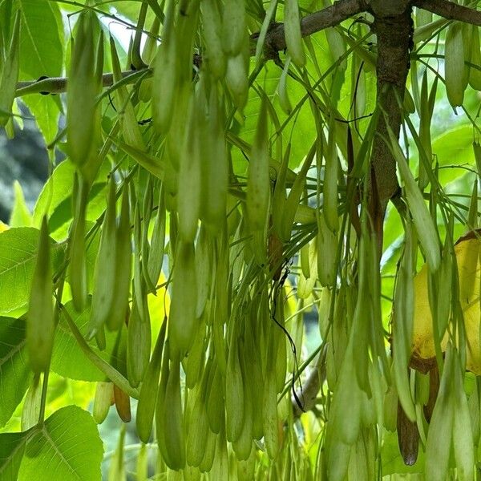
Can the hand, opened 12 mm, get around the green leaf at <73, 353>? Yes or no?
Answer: No.
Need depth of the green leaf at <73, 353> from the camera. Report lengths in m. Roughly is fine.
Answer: Roughly 0.44 m.
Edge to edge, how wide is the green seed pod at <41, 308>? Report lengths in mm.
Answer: Roughly 6 mm.
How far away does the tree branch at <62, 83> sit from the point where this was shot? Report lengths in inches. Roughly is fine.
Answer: Roughly 15 in.
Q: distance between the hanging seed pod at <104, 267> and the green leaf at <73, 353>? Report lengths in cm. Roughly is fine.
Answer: Roughly 11 cm.
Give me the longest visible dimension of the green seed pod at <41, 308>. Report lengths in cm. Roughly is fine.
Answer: Roughly 4 cm.
